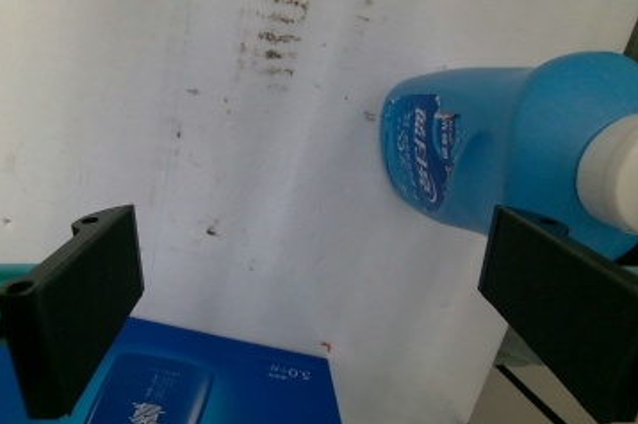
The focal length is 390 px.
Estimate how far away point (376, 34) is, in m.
0.263
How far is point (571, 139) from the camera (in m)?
0.115
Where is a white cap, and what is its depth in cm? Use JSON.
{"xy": [615, 168], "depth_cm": 10.1}
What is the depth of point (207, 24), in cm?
25.9
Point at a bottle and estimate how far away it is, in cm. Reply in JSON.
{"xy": [526, 138], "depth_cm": 12.3}
